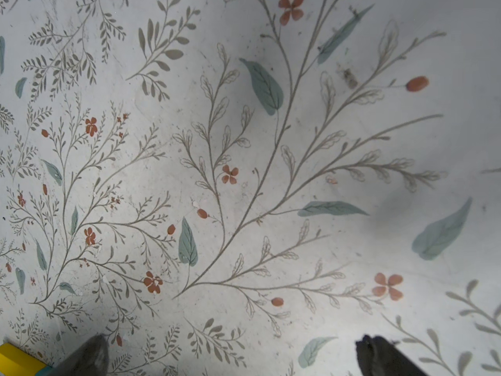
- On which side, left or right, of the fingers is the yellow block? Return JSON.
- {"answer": "left"}
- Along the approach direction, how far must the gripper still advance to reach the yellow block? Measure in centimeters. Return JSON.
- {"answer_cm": 13.3}
